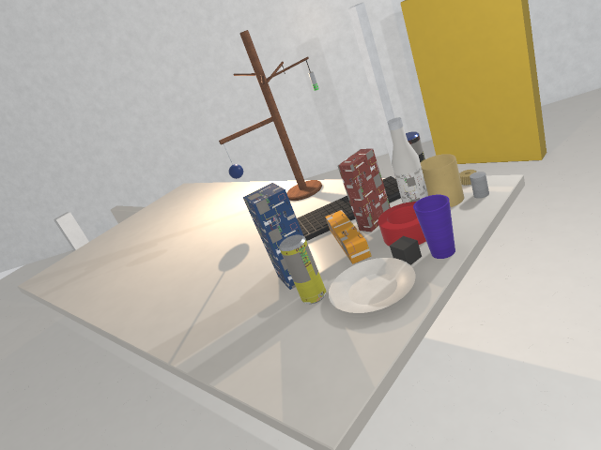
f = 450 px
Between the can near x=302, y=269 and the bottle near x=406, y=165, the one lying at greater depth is the bottle.
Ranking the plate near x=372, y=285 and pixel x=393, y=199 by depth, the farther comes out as pixel x=393, y=199.
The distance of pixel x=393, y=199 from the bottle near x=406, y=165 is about 18.7 cm.
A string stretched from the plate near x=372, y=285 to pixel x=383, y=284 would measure 2.2 cm.
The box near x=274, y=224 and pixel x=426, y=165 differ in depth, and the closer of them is the box near x=274, y=224.
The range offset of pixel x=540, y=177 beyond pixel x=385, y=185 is 126.9 cm.
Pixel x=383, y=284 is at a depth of 85.5 cm.
